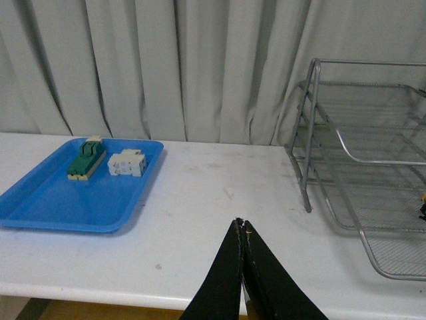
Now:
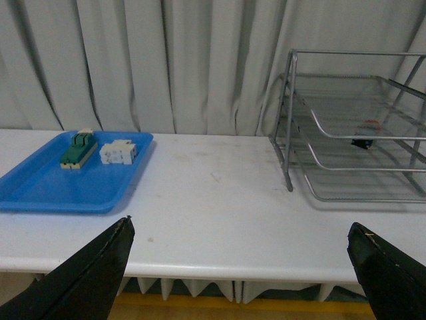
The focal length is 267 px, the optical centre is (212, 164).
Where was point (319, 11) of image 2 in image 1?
[346, 14]
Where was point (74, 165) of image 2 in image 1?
[81, 176]
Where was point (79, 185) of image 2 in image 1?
[86, 199]
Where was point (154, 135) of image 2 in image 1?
[165, 142]
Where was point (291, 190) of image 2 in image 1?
[309, 211]
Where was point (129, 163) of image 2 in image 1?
[138, 174]
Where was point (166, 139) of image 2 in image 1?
[177, 148]
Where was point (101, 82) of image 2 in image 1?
[110, 87]
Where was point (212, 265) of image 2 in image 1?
hidden
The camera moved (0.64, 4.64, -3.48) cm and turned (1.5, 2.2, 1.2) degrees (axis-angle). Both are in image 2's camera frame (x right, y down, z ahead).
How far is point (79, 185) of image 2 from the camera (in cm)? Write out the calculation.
Same point in image 1: (86, 199)
Lens distortion: small
Without the rotation = (86, 199) rotated by (-1.5, -2.2, -1.2) degrees = (74, 210)
Parallax in y = 210 - 185 = 25 px
Pixels from centre = 210 - 164 = 46 px
Depth = (focal length × move down - pixels from centre × move ahead) / parallax = (267 × 4.64 - 46 × (-3.48)) / 25 = (1238.88 - (-160.08)) / 25 = 1398.96 / 25 = 56.0 cm
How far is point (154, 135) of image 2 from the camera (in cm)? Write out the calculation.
Same point in image 1: (165, 142)
Lens distortion: small
Without the rotation = (165, 142) rotated by (-1.5, -2.2, -1.2) degrees = (154, 150)
Parallax in y = 150 - 135 = 15 px
Pixels from centre = 150 - 164 = -14 px
Depth = (focal length × move down - pixels from centre × move ahead) / parallax = (267 × 4.64 - (-14) × (-3.48)) / 15 = (1238.88 - 48.72) / 15 = 1190.16 / 15 = 79.3 cm
